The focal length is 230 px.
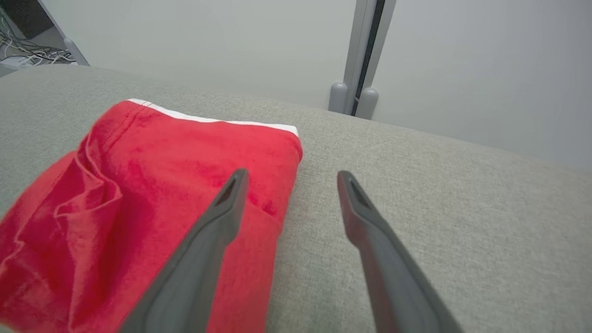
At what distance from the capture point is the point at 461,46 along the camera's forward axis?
1.270 ft

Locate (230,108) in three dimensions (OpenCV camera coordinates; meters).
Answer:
(-0.080, -0.071, 0.281)

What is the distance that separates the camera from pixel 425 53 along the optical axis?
0.417 m

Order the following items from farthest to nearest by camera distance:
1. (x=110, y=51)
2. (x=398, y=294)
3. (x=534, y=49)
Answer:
(x=110, y=51)
(x=534, y=49)
(x=398, y=294)

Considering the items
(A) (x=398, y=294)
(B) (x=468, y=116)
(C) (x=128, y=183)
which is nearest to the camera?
(A) (x=398, y=294)

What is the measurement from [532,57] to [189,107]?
21.49 inches

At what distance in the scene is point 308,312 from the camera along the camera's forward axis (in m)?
0.137

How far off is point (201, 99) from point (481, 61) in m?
0.477

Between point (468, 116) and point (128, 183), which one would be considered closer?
point (128, 183)

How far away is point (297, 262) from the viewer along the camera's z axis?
6.16 inches

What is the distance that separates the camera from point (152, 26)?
59.4 centimetres

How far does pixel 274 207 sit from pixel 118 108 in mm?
148

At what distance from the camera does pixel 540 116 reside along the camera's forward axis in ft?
1.357

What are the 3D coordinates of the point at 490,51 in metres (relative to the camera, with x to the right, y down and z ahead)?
(0.338, -0.197, 0.376)

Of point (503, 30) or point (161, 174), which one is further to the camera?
point (503, 30)

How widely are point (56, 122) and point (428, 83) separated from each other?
23.75 inches

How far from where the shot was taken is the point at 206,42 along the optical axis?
569mm

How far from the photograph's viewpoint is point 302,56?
0.507m

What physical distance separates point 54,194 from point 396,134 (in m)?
0.298

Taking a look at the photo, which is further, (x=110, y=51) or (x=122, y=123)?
(x=110, y=51)

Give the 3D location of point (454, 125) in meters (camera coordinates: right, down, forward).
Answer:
(0.356, -0.088, 0.498)

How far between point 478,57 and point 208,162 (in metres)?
0.491

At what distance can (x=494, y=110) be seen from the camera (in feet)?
1.447
